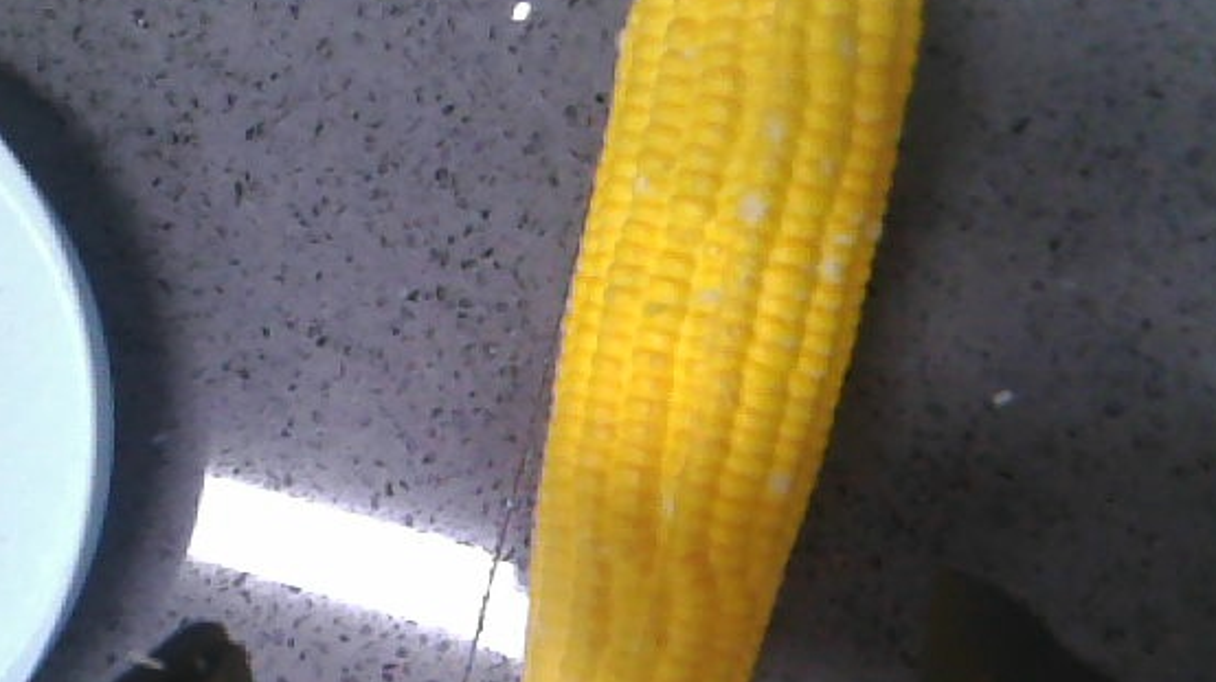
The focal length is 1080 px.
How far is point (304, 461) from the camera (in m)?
0.232
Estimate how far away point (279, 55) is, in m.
0.235
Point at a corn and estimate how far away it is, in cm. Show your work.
Position in the image: (767, 55)
Edge pixels: (554, 392), (824, 448)
Size in the image = sqrt((824 - 554)^2 + (448 - 392)^2) = 276 px
True size ≈ 4.8 cm
Depth = focal length * true size / size in the image = 1080 * 4.8 / 276 = 18.8 cm
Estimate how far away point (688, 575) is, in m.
0.178
